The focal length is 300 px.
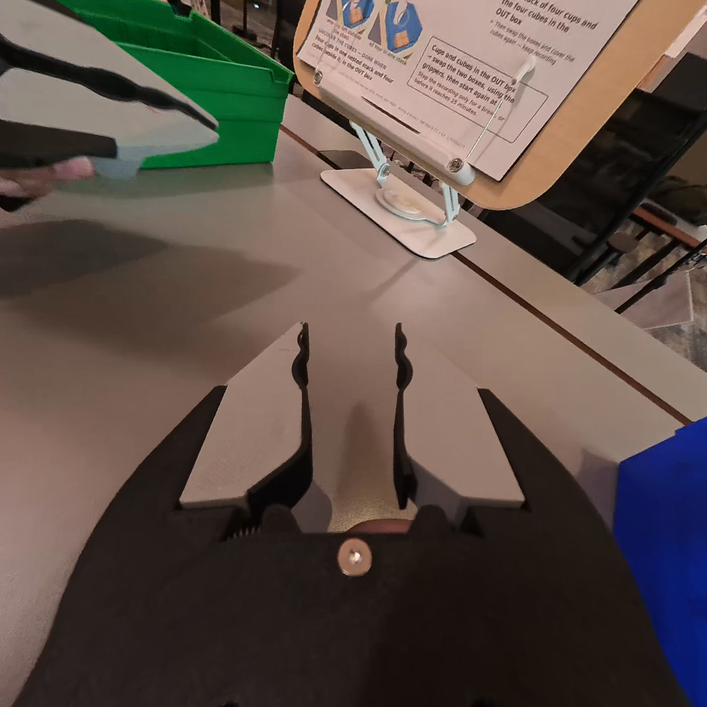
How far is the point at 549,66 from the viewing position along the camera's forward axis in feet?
0.802

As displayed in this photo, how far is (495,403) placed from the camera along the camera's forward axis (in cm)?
8.8

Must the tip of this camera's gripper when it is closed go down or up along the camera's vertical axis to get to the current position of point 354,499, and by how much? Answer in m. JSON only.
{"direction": "down", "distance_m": 0.101}

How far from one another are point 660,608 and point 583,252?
4.469 ft

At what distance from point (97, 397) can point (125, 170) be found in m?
0.144

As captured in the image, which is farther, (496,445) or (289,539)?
(496,445)

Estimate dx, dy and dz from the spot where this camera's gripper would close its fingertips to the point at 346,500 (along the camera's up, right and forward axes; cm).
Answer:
(-10.0, -0.3, 2.1)

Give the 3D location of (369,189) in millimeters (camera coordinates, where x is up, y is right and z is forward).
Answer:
(254, 25, 460)

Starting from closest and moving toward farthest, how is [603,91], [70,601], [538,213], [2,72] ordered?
1. [70,601]
2. [2,72]
3. [603,91]
4. [538,213]

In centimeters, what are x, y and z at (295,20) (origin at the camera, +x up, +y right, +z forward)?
(241.1, -42.3, 214.9)

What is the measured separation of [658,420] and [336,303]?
0.366 m

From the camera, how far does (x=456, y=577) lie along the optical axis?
0.047 meters

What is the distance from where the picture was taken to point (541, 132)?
256mm

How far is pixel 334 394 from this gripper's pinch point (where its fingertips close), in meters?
0.079

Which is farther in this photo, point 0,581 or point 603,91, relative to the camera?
point 603,91

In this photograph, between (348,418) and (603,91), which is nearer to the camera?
(348,418)

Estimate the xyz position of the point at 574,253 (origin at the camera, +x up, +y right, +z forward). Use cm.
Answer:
(40.2, 89.0, 119.4)

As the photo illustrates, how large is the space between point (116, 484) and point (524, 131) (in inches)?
15.24

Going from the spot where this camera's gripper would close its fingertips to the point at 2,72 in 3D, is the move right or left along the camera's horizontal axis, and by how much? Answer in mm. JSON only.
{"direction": "left", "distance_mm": 168}

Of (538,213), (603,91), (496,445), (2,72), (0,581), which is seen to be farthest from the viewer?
(538,213)

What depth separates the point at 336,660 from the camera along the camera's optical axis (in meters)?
0.040

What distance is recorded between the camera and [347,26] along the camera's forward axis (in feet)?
1.032

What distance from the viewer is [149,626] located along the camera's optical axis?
42mm

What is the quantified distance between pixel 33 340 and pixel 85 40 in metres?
0.162

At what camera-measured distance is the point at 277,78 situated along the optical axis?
36.4 centimetres

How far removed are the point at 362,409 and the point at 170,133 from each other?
0.208 meters

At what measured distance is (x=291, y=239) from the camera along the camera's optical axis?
32.1 cm
